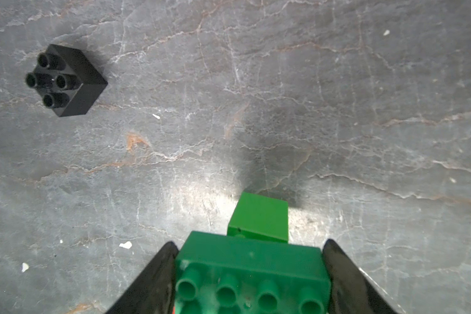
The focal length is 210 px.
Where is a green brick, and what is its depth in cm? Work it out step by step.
Pixel: (240, 278)
Opposite edges: (176, 275), (327, 275)
Apparent size = 327 - 176 = 151 px
Actual size: about 5.9 cm
Distance = focal length * actual size / apparent size = 210 * 5.9 / 151 = 8.2 cm
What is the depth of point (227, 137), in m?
0.14
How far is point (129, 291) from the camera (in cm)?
6.6
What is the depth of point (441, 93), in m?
0.12
